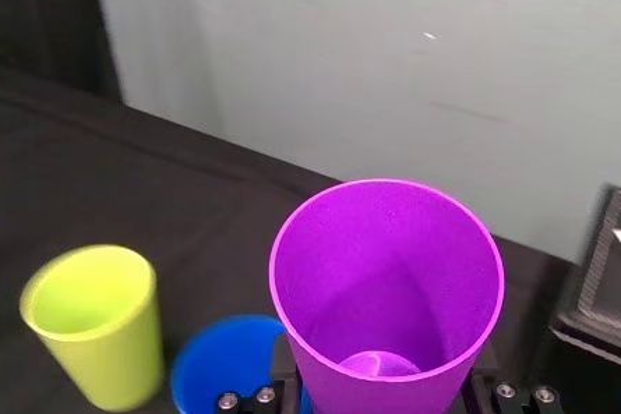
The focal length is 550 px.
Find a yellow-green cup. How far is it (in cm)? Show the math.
Pixel: (87, 304)
Edge pixels: (58, 256), (161, 384)
Apparent size = sqrt((161 - 58)^2 + (384 - 256)^2) = 164 px
Real size: about 9.9 cm
Distance = focal length * real size / apparent size = 550 * 9.9 / 164 = 33.2 cm
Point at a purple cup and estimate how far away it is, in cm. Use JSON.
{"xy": [388, 276], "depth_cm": 17.9}
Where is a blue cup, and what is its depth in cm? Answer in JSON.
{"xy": [226, 357], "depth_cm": 28.1}
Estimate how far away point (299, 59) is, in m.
0.795
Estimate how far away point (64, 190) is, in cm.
48.6
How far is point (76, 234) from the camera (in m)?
0.440
